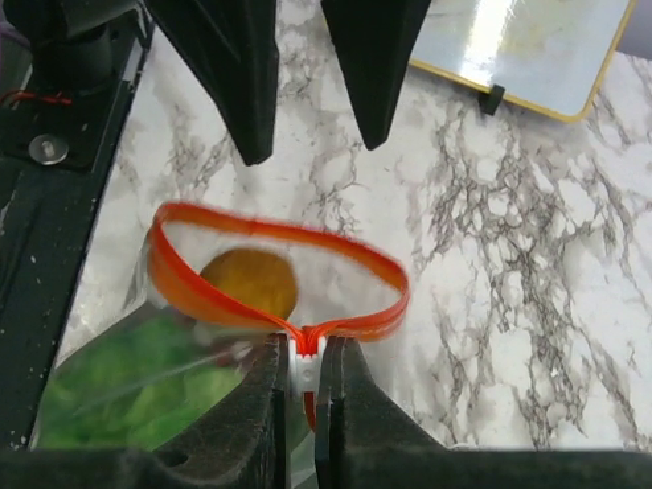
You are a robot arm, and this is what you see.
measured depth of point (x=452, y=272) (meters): 0.517
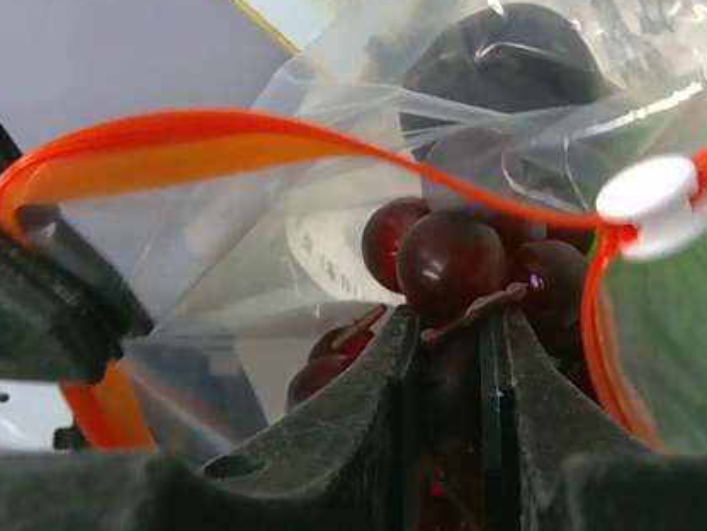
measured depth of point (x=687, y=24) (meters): 0.315
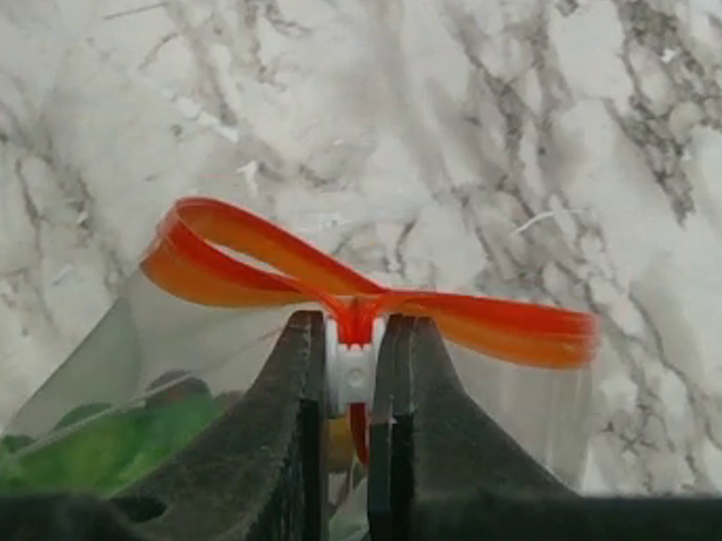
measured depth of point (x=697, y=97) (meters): 0.455
